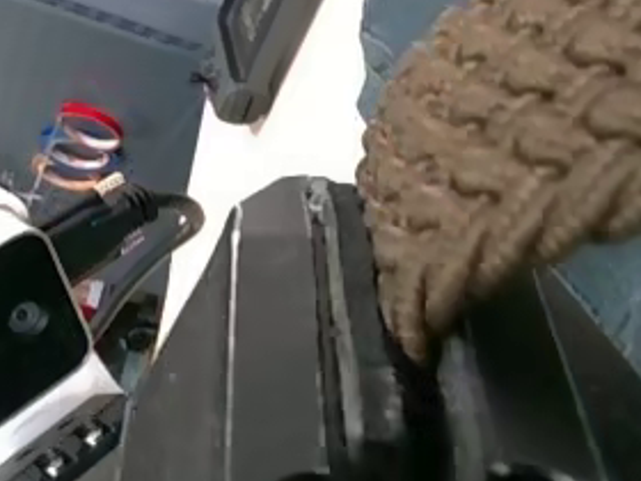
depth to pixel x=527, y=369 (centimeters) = 6.3
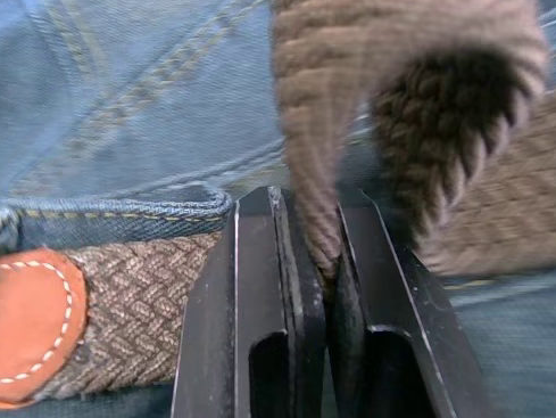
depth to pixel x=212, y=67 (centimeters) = 13.8
